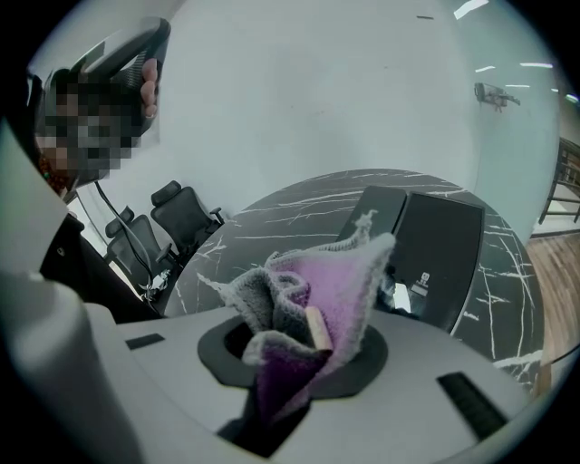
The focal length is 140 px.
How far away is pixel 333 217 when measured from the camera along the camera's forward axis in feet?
0.973

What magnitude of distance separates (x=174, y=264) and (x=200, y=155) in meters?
0.954

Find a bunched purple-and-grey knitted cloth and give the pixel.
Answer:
(318, 299)

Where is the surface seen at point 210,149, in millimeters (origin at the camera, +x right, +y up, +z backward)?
(-672, 656, -926)

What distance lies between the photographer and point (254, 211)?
49.8cm

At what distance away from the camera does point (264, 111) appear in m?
0.639

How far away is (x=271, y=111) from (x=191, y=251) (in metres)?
1.277

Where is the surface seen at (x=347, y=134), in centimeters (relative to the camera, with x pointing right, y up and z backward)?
(27.0, 47.4, -57.2)

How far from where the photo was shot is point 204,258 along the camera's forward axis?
1.127 feet

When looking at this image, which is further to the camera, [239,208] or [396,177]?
[239,208]

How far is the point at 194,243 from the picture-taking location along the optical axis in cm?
119.4

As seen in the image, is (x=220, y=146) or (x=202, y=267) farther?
(x=220, y=146)

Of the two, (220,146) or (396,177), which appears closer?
(396,177)

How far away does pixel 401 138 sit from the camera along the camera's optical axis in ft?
1.545

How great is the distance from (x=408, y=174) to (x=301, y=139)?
1.836 ft

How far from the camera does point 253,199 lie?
41.33 inches

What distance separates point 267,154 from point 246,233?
2.110 ft

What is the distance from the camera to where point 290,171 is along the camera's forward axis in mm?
805
